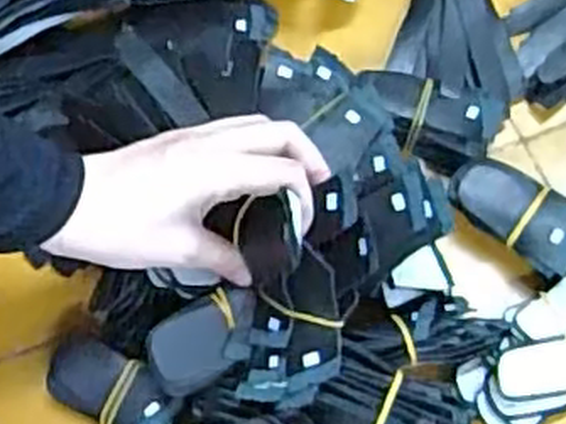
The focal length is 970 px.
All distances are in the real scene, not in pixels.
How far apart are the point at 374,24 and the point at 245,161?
195 mm

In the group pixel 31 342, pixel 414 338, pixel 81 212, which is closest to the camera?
pixel 81 212

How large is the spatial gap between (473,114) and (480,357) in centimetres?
13.8

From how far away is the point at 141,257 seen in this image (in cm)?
46.4

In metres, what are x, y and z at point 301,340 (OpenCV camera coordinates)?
(0.009, 0.062, 0.477)

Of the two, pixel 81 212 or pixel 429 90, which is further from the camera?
pixel 429 90

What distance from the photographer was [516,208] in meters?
0.54

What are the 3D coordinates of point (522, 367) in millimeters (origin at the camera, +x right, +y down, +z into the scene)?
(125, 81, 504)

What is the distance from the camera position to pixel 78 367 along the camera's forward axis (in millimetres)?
527

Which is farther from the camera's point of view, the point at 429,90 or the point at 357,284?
the point at 429,90

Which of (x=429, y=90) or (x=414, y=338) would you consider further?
(x=429, y=90)

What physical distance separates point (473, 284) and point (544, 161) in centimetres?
8.8

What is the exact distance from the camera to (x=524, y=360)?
0.51m

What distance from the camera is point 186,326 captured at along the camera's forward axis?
49.9 centimetres

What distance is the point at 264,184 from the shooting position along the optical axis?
457 mm

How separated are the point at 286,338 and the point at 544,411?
0.14m

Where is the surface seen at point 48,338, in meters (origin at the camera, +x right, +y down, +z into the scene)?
(-0.132, 0.071, 0.560)

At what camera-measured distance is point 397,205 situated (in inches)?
19.05

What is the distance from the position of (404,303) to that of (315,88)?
0.13 meters

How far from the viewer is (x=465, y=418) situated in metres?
0.48

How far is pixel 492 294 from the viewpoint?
555 mm

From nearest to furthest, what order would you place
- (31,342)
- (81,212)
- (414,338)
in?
(81,212) → (414,338) → (31,342)

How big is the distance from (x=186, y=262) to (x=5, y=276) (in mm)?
153
